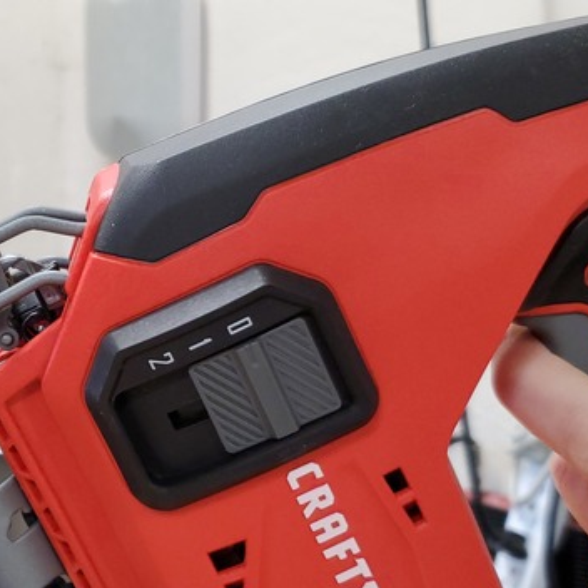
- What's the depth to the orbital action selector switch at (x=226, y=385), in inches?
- 14.1in.
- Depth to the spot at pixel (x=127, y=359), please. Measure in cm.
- 35.0cm.
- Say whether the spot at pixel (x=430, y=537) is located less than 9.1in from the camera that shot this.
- No.
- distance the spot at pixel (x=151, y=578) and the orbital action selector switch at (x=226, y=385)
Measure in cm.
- 6.1cm.
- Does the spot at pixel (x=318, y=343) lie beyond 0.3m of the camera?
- Yes.
